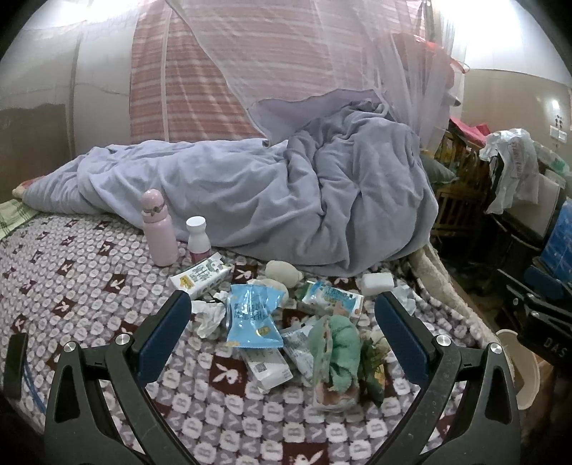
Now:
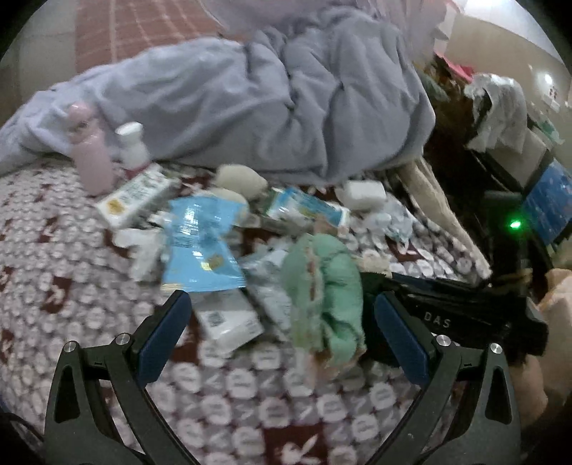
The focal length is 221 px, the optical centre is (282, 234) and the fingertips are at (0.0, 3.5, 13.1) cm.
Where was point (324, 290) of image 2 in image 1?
[332, 347]
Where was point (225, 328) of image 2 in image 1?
[267, 373]
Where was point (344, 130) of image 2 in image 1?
[362, 231]
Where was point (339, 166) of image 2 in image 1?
[358, 260]
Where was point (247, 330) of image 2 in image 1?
[282, 376]
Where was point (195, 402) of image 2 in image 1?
[237, 420]
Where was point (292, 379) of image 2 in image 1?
[310, 411]
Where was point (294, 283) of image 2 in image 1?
[315, 344]
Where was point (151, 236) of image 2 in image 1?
[215, 308]
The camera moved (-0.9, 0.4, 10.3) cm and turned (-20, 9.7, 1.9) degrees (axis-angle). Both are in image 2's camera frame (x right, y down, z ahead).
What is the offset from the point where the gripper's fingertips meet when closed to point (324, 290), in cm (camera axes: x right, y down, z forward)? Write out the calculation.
Same point in image 1: (332, 347)
Lens distortion: too large to triangulate
Depth ≈ 13.3 cm
Right of the camera = (x - centre x) · depth / focal length = (324 - 282) · 13.3 / 221 = 2.5 cm
Down from the camera = (y - centre y) · depth / focal length = (290 - 234) · 13.3 / 221 = 3.4 cm
From the fingertips = (right, down, depth) - fingertips = (2.5, 3.4, 13.3) - (0.0, 3.5, 13.1) = (2.5, -0.1, 0.2) cm
Between the fingers? maybe
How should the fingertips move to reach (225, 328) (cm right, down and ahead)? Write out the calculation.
Same point in image 1: (267, 373)
Lens distortion: too large to triangulate
Depth ≈ 17.4 cm
Right of the camera ≈ -4.9 cm
Down from the camera ≈ 8.1 cm
From the fingertips = (right, down, depth) - fingertips = (-4.9, 8.1, 17.4) - (0.0, 3.5, 13.1) = (-4.9, 4.6, 4.3) cm
Between the fingers? no
